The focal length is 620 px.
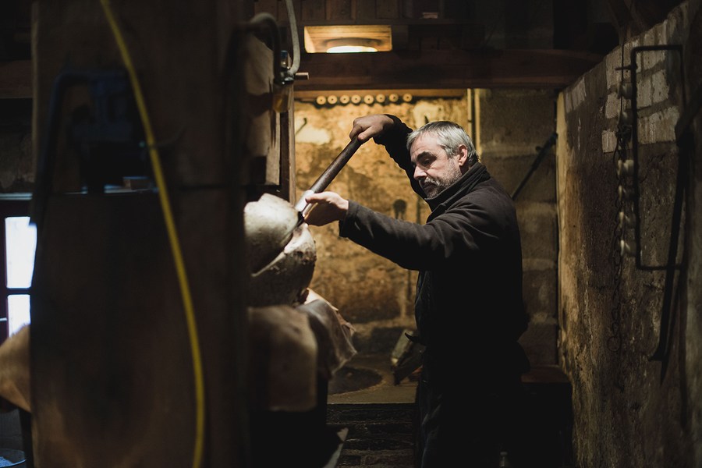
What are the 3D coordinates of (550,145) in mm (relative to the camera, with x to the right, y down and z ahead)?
(1258, -559, 3912)

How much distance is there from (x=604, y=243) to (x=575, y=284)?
61cm

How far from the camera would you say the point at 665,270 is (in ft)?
7.22

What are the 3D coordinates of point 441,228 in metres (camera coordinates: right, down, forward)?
(0.31, -0.02, 2.14)

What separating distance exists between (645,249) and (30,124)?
11.4ft

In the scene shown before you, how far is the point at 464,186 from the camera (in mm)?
2518

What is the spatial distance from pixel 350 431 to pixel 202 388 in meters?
2.77

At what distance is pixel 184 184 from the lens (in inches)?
47.9

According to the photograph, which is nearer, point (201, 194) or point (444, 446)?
point (201, 194)

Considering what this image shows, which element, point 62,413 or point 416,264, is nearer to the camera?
point 62,413

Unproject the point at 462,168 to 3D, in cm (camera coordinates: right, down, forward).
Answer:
(48, -28, 267)

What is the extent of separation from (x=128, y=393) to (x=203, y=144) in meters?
0.53

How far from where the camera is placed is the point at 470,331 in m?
2.39

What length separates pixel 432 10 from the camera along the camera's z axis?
4.81 metres

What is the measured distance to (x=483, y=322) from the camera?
2.40 m

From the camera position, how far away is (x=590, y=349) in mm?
3248

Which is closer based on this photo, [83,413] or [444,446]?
[83,413]

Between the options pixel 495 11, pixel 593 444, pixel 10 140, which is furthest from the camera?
pixel 495 11

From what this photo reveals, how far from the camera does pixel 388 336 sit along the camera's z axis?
5.18 metres

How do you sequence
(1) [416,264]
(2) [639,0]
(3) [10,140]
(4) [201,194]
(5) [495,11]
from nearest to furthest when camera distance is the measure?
1. (4) [201,194]
2. (1) [416,264]
3. (2) [639,0]
4. (3) [10,140]
5. (5) [495,11]

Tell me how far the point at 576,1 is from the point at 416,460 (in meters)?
3.08

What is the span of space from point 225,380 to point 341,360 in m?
0.31

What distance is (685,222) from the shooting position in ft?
6.77
